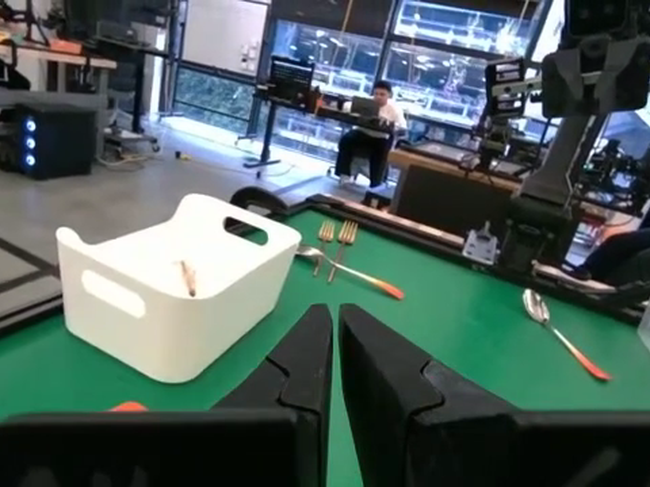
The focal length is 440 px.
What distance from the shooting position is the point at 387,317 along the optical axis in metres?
0.51

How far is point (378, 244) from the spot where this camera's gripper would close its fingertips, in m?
0.65

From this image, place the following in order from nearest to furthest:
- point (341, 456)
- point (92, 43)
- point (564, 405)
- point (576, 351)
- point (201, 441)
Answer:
point (201, 441) → point (341, 456) → point (564, 405) → point (576, 351) → point (92, 43)

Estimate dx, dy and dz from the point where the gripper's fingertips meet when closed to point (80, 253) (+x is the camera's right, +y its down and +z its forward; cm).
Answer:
(-17.5, -1.3, 18.8)

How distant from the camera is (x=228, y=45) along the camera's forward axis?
5.01 meters

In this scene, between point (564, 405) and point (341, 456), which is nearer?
point (341, 456)

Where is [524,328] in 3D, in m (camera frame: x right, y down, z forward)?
(0.252, 0.108, 0.573)

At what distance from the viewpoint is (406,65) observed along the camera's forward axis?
4.68m

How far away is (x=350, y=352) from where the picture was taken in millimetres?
90

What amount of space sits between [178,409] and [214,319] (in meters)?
0.07

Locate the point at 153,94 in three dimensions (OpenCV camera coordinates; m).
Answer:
(-2.091, -1.823, 5.210)

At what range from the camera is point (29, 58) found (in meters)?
2.88

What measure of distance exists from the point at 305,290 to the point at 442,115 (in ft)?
15.11

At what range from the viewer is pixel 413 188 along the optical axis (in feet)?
6.72

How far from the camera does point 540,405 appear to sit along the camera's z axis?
0.42m

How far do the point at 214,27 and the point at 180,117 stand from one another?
1.13 m

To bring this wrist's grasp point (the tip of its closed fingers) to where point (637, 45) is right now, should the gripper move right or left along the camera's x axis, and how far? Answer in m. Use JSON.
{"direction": "right", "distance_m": 0.252}

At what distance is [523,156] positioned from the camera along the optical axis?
2.47m

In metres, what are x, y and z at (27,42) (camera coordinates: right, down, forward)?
(-2.030, -1.375, 2.845)

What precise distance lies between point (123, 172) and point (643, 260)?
147.18 inches

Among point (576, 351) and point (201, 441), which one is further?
point (576, 351)

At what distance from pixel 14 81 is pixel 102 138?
0.70 metres

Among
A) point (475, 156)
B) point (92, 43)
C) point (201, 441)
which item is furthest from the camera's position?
point (92, 43)

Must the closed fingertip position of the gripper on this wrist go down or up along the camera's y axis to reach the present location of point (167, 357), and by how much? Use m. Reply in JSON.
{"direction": "down", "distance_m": 0.062}

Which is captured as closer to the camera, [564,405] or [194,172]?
[564,405]

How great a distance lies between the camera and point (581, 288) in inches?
28.21

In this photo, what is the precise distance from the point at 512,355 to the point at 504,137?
1.59 m
